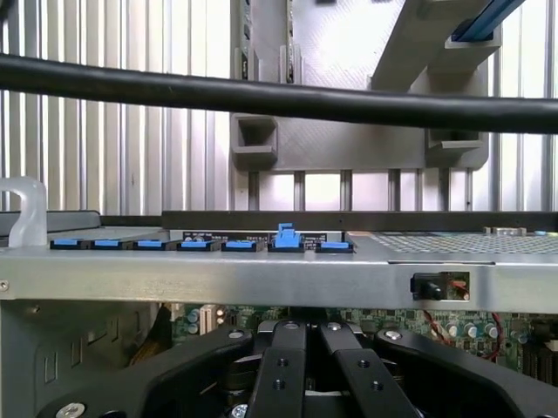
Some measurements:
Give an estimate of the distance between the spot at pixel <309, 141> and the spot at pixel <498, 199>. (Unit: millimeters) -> About 161 millimeters.
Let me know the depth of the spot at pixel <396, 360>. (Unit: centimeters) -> 10.3 centimeters.
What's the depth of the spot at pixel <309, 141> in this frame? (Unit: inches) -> Around 11.3 inches.
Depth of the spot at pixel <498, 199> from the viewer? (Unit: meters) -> 0.278 meters.
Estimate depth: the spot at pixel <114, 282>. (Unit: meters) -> Close to 0.130 meters.
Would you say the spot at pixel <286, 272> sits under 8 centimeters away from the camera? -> No
